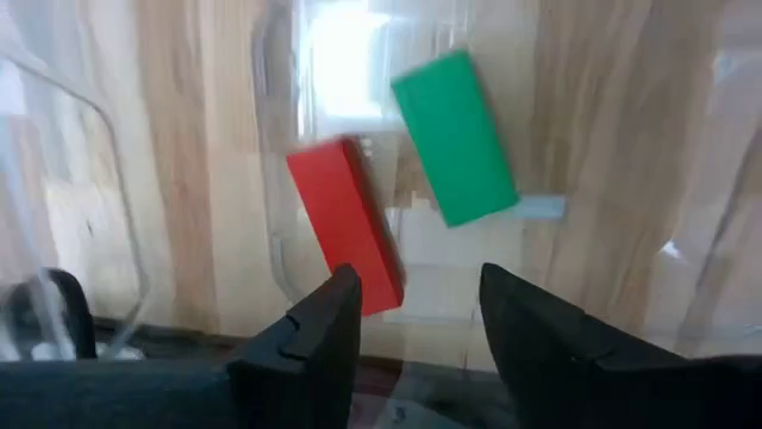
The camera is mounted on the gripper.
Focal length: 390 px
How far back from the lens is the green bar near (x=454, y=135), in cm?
14.1 centimetres
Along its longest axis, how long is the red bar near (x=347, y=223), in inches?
2.9 inches
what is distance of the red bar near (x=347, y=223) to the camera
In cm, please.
15.5 centimetres
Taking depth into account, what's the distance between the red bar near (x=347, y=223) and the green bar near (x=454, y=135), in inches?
2.1 inches
